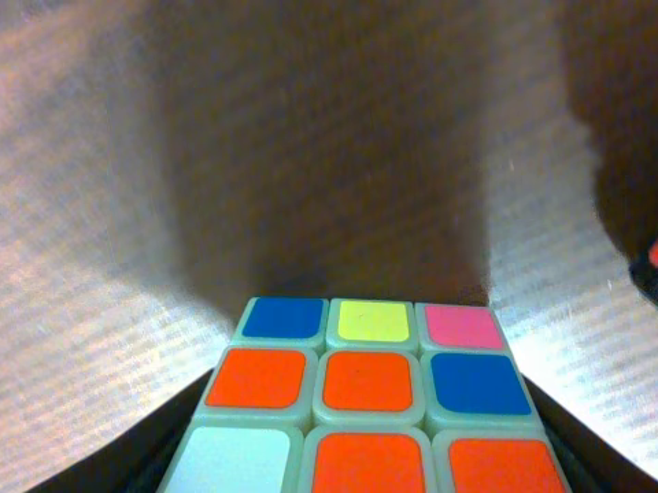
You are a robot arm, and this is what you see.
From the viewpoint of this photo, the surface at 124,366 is 5 in away.
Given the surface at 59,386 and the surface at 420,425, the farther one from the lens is the surface at 59,386.
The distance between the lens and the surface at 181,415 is 3 in.
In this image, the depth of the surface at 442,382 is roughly 3 in.
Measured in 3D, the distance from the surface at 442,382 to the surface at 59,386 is 4 in.
